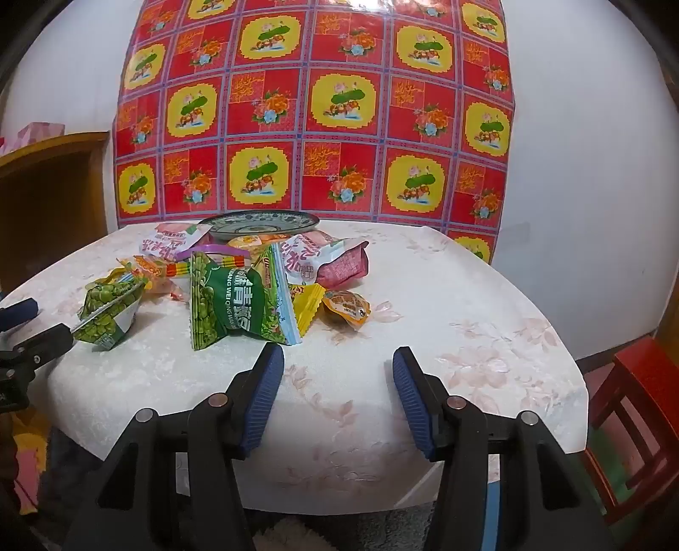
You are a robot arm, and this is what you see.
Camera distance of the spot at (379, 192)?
approximately 0.456m
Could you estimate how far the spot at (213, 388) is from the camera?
approximately 0.105m
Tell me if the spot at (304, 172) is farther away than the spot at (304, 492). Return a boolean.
true
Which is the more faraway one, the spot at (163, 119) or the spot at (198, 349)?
the spot at (163, 119)
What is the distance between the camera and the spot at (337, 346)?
approximately 0.142m
